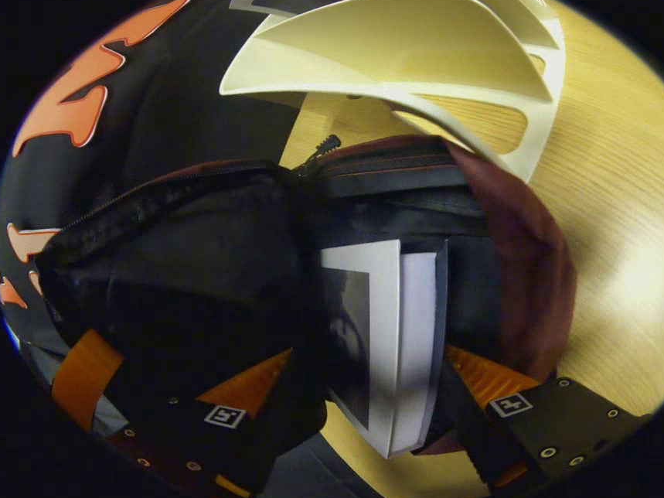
direct distance pixel (330, 73)–pixel (526, 138) (m):
0.208
pixel (512, 165) z distance from camera (m):
0.136
distance camera to pixel (330, 73) (m):
0.205
far object pixel (162, 172) vs pixel (519, 146):
pixel (162, 172)
